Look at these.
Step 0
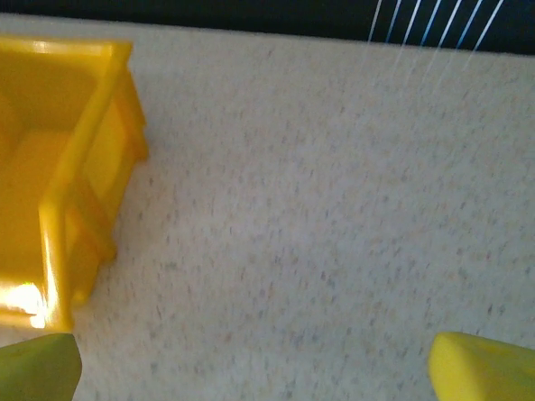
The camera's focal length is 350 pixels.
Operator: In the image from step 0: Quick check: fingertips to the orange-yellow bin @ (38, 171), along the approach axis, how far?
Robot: 18.6 centimeters.
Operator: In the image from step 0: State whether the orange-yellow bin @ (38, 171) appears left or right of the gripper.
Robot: Left.
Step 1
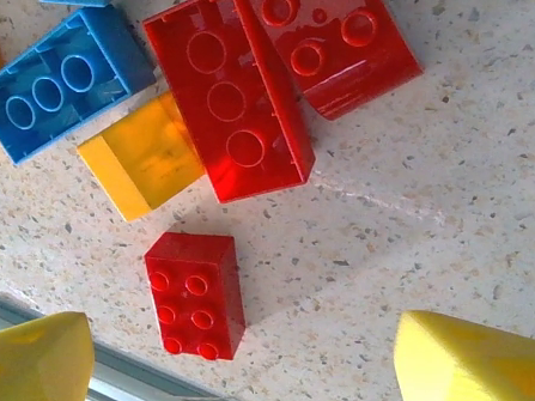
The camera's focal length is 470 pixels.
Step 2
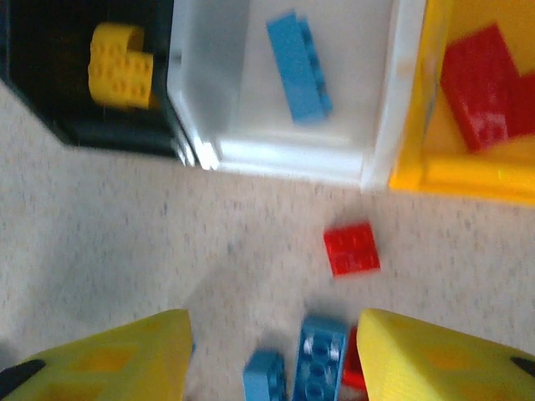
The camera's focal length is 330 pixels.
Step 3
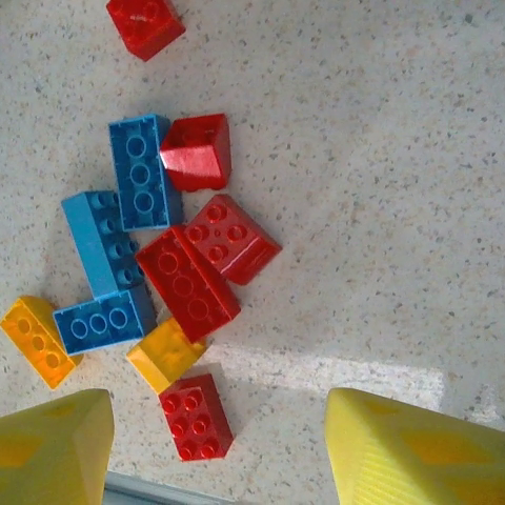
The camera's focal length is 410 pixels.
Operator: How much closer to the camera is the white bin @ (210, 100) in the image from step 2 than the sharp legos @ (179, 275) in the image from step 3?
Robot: 4.1 centimeters.
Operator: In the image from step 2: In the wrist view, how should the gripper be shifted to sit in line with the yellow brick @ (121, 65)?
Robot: Left: 10.3 centimeters and up: 5.9 centimeters.
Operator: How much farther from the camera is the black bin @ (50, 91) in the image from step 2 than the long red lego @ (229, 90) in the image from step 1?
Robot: 8.6 centimeters.
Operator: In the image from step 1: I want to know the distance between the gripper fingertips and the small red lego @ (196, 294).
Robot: 8.7 centimeters.
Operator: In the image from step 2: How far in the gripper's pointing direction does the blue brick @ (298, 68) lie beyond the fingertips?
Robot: 14.6 centimeters.
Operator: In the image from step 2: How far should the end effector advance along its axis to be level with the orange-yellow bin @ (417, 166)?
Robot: 9.4 centimeters.
